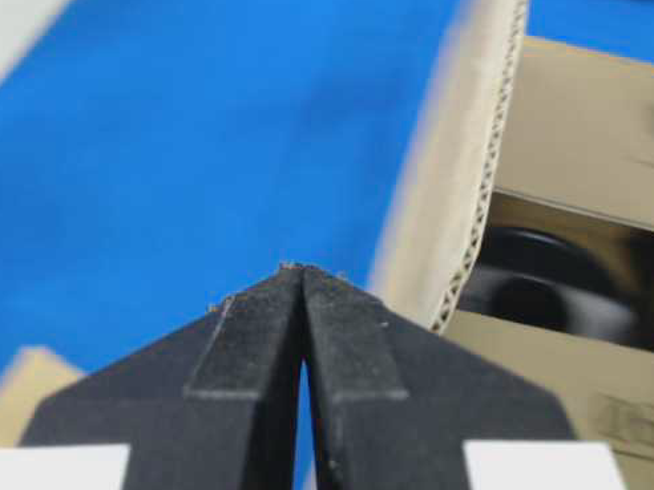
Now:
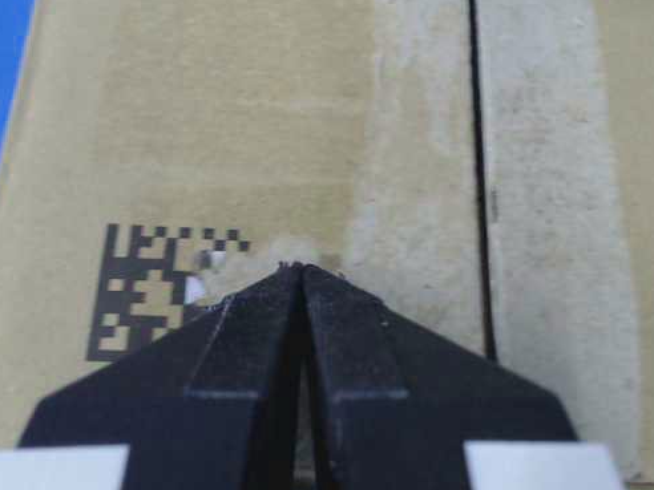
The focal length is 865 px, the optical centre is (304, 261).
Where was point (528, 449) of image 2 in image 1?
on the gripper
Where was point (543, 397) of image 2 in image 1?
on the gripper
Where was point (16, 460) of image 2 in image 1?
on the gripper
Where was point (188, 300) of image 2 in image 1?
out of view
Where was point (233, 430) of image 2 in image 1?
on the gripper
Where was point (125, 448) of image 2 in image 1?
on the gripper
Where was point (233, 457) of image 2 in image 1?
on the gripper
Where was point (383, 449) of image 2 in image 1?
on the gripper
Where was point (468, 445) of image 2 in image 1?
on the gripper
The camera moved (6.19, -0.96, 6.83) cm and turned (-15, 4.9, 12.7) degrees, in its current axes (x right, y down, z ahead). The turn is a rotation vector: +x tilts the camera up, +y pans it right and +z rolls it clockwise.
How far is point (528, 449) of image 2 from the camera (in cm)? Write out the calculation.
In image 1: it moves with the camera, so can't triangulate
Depth by eye ≈ 8.4 cm
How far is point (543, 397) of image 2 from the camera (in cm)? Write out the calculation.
In image 1: it moves with the camera, so can't triangulate
Depth by eye ≈ 9.6 cm
